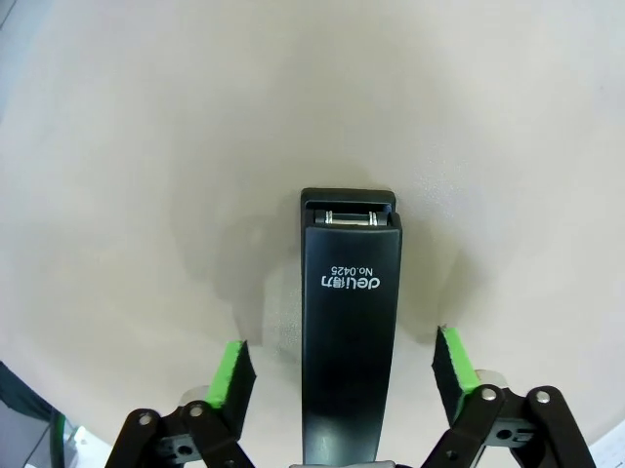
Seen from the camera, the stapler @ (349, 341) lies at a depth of 10.4 centimetres.
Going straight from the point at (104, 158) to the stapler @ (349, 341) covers 11.4 centimetres.
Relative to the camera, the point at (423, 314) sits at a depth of 14.5 centimetres.
